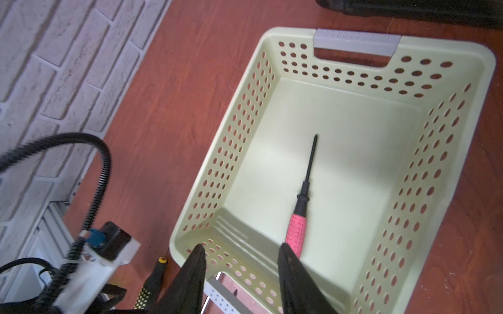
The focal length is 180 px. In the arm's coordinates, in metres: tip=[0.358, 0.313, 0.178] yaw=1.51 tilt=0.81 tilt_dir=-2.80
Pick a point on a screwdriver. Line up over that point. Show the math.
Screwdriver: pixel (296, 232)
Where the gripper would land: (289, 227)
Offset right in the image ≈ 0.008 m
Offset up in the image ≈ -0.005 m
Image right, in the arm's axes = (cos(yaw), sin(yaw)) = (cos(1.51), sin(1.51)) = (0.061, 0.998)
Image up, in the arm's axes = (-sin(yaw), cos(yaw)) = (-0.998, 0.061)
Move = offset right * image right + offset up * image up = 0.008 * (0.061, 0.998) + (-0.005) * (-0.998, 0.061) = (0.005, 0.008) m
Target = tip + move = (0.358, 0.313) + (0.005, 0.008) = (0.363, 0.321) m
Distance to move = sqrt(0.005^2 + 0.008^2) = 0.009 m
Already lined up (within 0.02 m)? 0.009 < 0.02, so yes
